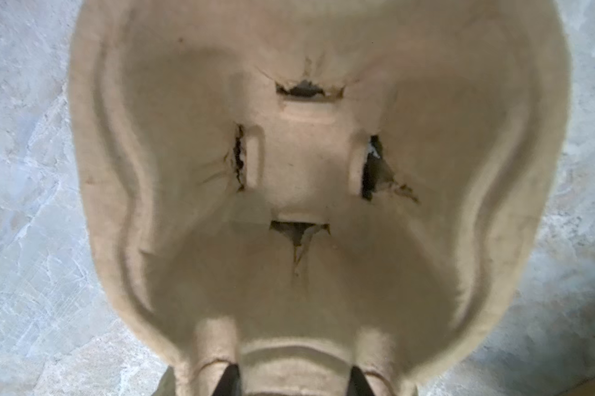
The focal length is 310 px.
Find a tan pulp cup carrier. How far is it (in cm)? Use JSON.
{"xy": [319, 81], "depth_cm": 9.4}
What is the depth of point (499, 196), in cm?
6.9
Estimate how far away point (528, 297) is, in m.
0.16
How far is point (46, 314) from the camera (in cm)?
18.2
